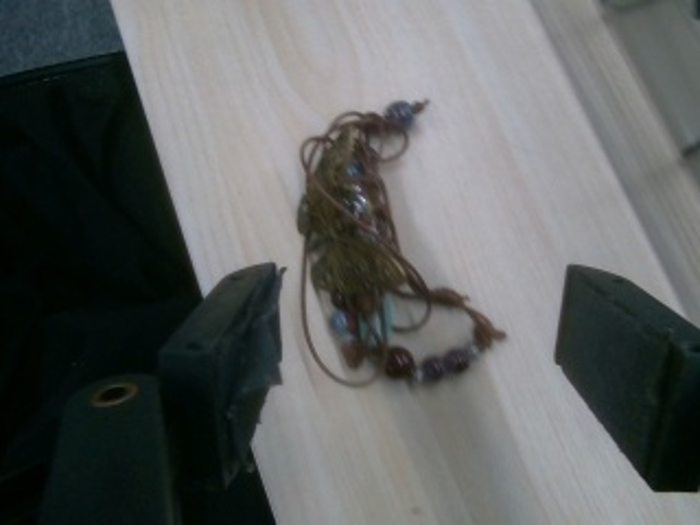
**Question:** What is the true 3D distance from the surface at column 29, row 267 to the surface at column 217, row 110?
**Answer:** 15.4cm.

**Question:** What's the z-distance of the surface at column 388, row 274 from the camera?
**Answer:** 13.6cm.

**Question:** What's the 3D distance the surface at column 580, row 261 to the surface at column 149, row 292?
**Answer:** 20.6cm.

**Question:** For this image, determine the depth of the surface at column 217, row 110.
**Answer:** 16.4cm.

